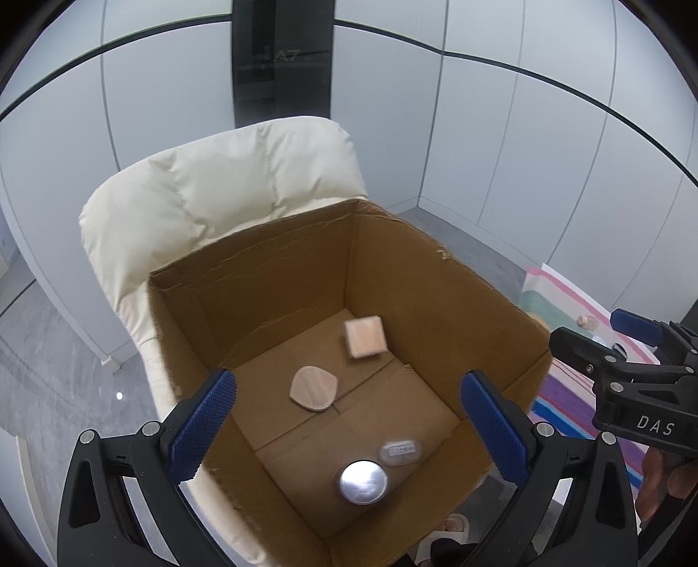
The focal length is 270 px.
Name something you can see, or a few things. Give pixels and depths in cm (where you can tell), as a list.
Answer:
- small clear labelled case (399, 452)
- square peach block (365, 337): 38.3 cm
- cream armchair (210, 192): 35.8 cm
- open cardboard box (458, 279): 26.2 cm
- silver-lidded round tin (363, 482): 23.2 cm

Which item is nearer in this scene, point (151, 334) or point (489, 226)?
point (151, 334)

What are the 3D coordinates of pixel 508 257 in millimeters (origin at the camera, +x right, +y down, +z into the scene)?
(911, -206, 1300)

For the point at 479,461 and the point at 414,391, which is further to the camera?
the point at 414,391

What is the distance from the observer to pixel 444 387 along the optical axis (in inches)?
13.67

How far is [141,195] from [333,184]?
32.5 centimetres

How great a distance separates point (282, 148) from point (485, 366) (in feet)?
1.486

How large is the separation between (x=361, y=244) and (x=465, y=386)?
0.286m

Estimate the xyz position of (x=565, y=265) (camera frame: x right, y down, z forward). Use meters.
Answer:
(1.123, -0.148, 1.034)

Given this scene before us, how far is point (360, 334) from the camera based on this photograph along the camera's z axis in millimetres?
384

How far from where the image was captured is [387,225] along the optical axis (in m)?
0.310

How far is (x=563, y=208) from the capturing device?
3.011 feet

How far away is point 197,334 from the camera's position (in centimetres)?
29.4

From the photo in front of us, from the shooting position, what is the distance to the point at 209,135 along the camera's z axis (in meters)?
0.602

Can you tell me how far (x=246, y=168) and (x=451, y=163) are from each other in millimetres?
1292

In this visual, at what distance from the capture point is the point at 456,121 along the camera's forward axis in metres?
1.121

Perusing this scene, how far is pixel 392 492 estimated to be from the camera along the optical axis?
0.263 meters

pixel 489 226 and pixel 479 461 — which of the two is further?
pixel 489 226
